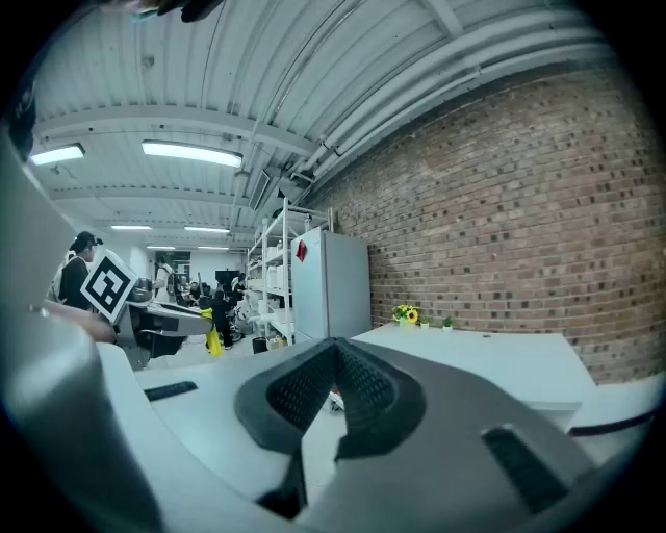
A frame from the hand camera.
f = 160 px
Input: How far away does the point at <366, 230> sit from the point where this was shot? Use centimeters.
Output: 152.6 cm
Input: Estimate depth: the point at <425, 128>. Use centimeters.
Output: 97.3 cm
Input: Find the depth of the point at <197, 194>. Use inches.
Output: 92.6 in
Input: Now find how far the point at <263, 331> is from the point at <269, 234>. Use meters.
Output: 1.528 m
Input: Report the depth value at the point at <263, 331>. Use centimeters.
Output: 228.0 cm
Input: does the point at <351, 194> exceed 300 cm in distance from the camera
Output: no
